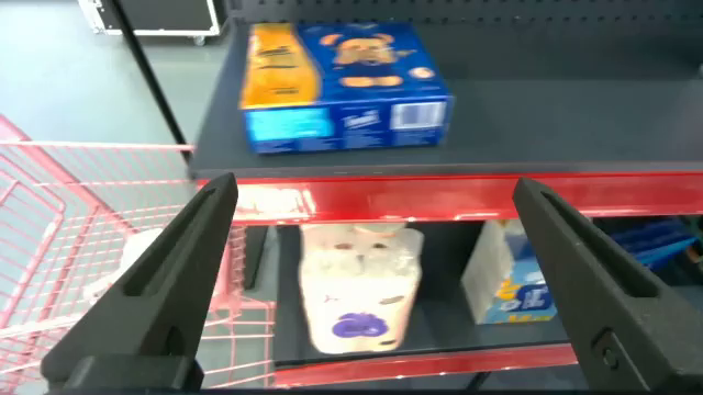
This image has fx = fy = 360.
The estimated depth of the white tissue-roll pack at (360, 288) from the camera is 46 cm.
The estimated depth of the spot at (471, 19) from the camera is 46 cm.
The estimated depth of the spot at (610, 151) from the camera is 29 cm.
The estimated depth of the spot at (438, 94) from the camera is 26 cm.
The estimated depth of the spot at (668, 161) from the camera is 28 cm.
The estimated depth of the spot at (286, 304) from the camera is 64 cm.
